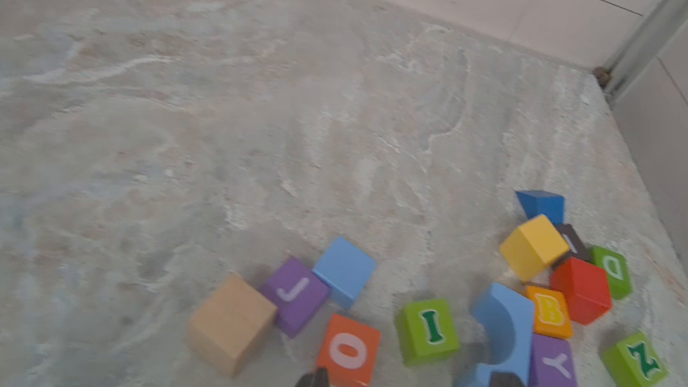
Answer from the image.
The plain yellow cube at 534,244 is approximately 42mm in width.
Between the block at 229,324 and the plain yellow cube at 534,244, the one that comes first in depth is the block.
